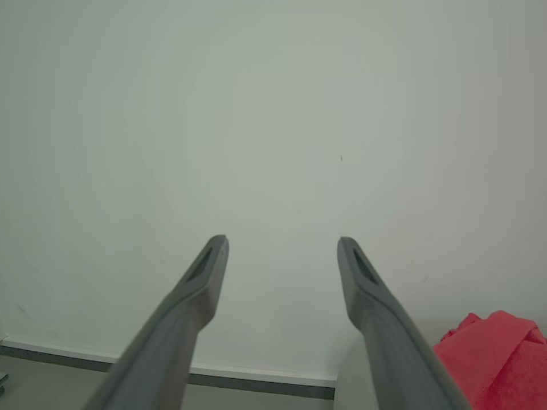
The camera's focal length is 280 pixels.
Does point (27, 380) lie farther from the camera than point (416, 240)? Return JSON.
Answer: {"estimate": true}
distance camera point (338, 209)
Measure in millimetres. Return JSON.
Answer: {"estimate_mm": 554}
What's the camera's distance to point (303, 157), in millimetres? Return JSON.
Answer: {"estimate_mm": 543}
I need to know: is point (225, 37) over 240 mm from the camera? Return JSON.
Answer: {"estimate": true}
